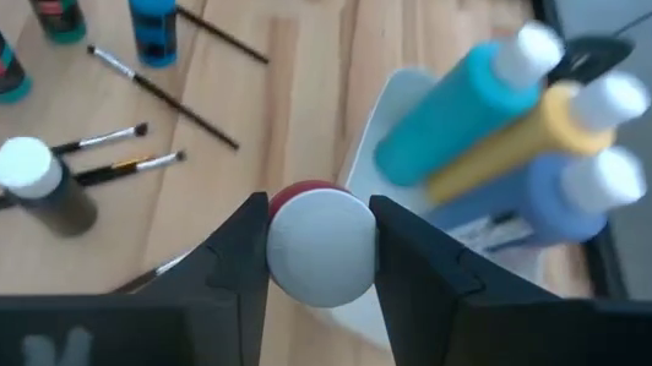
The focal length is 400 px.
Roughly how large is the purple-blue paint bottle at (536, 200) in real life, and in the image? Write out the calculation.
Physical size ≈ 13.4 cm
Edge pixels: (427, 213), (644, 188)
Apparent size = √((644 - 427)² + (213 - 188)²) = 218 px
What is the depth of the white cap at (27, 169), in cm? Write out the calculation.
Physical size ≈ 3.2 cm
Edge pixels: (2, 145), (50, 192)
Apparent size = √((50 - 2)² + (192 - 145)²) = 67 px
Depth = focal length × physical size / apparent size = 400 × 3.2 / 67 = 19.1 cm
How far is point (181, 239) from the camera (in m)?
0.29
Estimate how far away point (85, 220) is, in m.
0.26
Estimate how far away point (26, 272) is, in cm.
26.2
